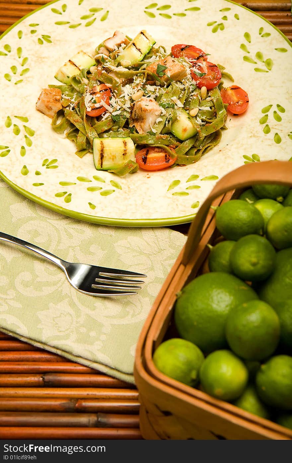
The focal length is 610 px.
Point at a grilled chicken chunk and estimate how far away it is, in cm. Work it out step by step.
Pixel: (170, 69)
Edge pixels: (148, 66), (186, 73)
Span in pixels = sqrt((186 - 148)^2 + (73 - 66)^2) = 39 px
Physical span ≈ 3.6 cm
Depth = focal length * physical span / span in pixels = 610 * 3.6 / 39 = 56.3 cm
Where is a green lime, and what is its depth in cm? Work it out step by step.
Pixel: (209, 308)
Edge pixels: (187, 339), (232, 275)
Span in pixels = sqrt((232 - 187)^2 + (339 - 275)^2) = 78 px
Physical span ≈ 4.6 cm
Depth = focal length * physical span / span in pixels = 610 * 4.6 / 78 = 36.0 cm
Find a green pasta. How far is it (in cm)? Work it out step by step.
Pixel: (122, 95)
Edge pixels: (49, 87), (225, 115)
Span in pixels = sqrt((225 - 49)^2 + (115 - 87)^2) = 178 px
Physical span ≈ 16.4 cm
Depth = focal length * physical span / span in pixels = 610 * 16.4 / 178 = 56.2 cm
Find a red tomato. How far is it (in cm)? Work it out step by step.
Pixel: (155, 158)
Edge pixels: (135, 158), (176, 158)
Span in pixels = 176 - 135 = 41 px
Physical span ≈ 3.5 cm
Depth = focal length * physical span / span in pixels = 610 * 3.5 / 41 = 52.1 cm
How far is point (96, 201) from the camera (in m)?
0.485
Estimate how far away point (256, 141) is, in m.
0.517
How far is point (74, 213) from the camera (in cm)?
47.6
